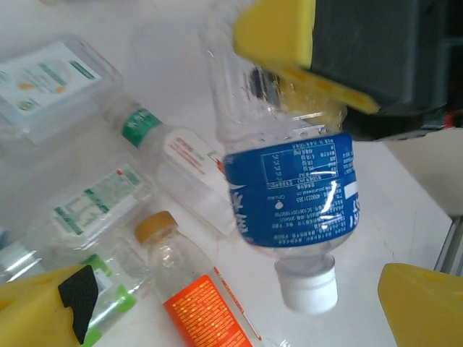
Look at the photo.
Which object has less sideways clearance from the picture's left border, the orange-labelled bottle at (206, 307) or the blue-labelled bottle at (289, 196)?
the orange-labelled bottle
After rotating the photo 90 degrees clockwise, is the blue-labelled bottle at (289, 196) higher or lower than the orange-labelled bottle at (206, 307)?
lower
